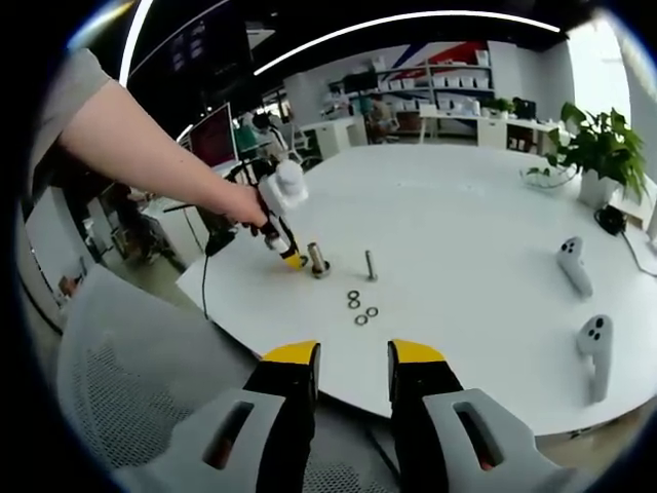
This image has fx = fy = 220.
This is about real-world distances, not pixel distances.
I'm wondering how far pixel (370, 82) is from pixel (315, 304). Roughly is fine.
around 4449 millimetres
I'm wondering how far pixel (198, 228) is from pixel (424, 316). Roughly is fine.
around 2088 millimetres
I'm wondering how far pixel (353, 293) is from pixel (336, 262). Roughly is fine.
around 91 millimetres
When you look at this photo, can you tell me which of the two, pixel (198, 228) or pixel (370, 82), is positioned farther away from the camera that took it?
pixel (370, 82)
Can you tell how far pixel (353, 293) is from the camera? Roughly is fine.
around 352 millimetres
